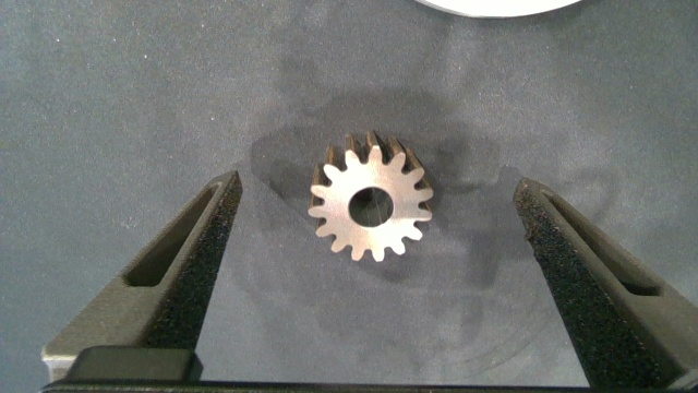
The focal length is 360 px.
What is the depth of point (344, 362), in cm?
18.3
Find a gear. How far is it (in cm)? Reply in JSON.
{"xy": [350, 209], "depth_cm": 12.5}
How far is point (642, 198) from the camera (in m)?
0.15
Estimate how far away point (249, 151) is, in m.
0.14
